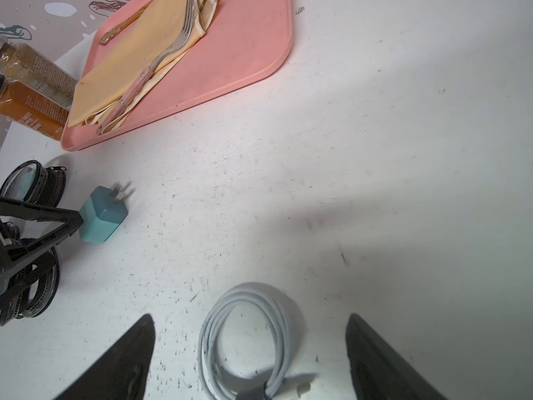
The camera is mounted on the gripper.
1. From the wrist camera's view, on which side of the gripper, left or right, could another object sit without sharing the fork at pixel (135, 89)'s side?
right
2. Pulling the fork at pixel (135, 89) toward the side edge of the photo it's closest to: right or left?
left
